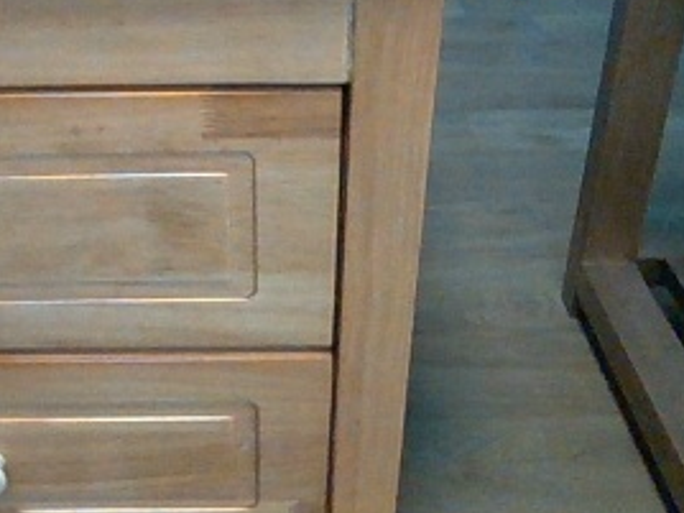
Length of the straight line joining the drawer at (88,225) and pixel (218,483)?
18.3 centimetres.
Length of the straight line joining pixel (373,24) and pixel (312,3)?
2.7 centimetres.
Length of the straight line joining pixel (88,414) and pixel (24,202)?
13.4 centimetres.
